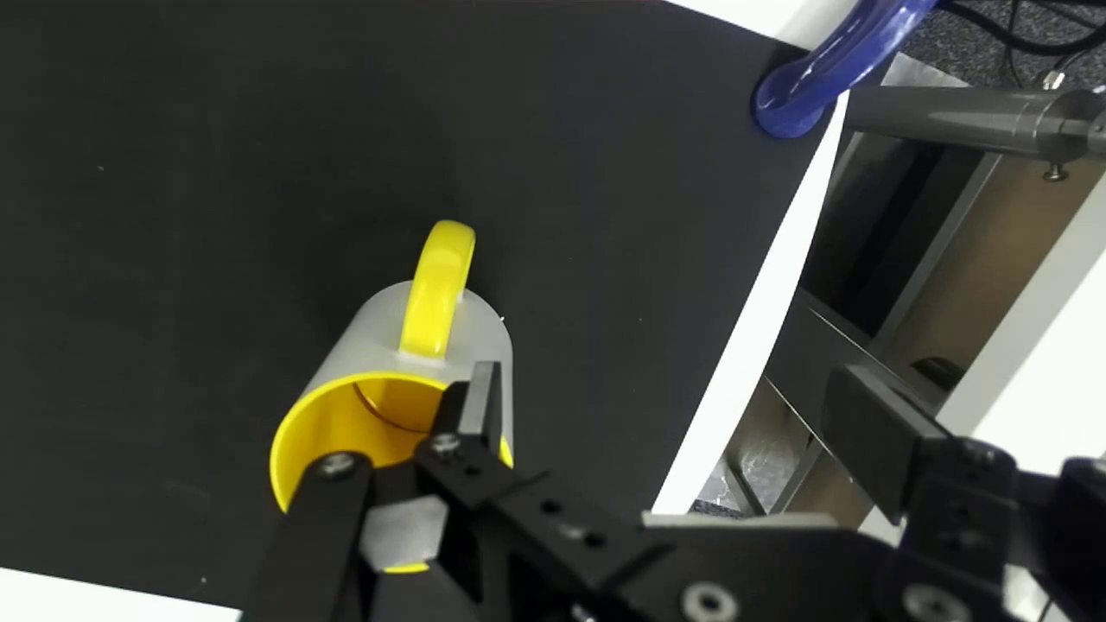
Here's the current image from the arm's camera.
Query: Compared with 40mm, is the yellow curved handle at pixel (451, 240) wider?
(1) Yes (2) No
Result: 2
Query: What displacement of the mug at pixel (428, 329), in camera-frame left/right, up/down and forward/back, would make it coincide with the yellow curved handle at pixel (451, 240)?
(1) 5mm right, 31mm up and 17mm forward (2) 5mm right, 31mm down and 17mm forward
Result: 1
